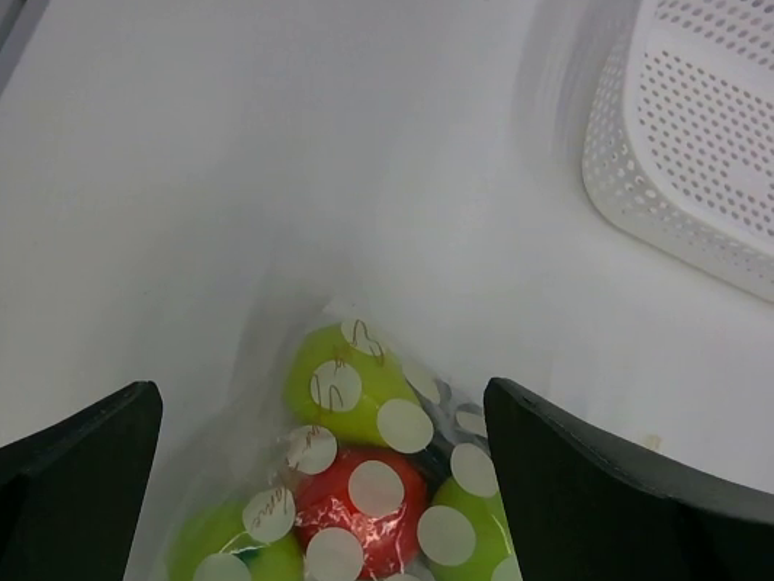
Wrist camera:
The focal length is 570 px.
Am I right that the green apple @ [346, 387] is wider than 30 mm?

yep

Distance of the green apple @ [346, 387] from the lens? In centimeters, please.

30.3

